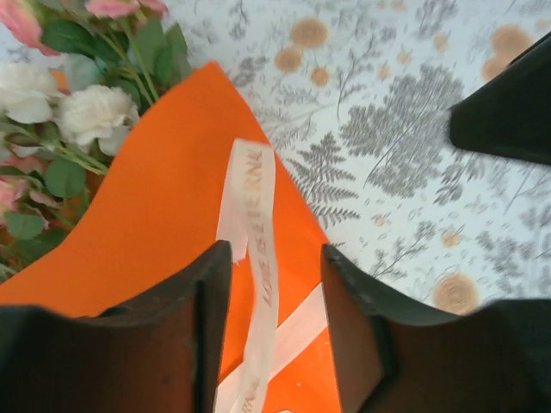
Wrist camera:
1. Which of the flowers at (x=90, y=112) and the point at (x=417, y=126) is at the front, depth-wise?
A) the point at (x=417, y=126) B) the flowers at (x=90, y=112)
B
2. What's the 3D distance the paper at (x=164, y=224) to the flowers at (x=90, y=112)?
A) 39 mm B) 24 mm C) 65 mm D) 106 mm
D
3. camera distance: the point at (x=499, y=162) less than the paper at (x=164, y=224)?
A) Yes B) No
B
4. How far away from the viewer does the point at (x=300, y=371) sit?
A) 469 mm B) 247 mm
B
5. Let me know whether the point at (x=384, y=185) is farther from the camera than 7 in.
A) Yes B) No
A
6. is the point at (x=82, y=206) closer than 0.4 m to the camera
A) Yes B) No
A
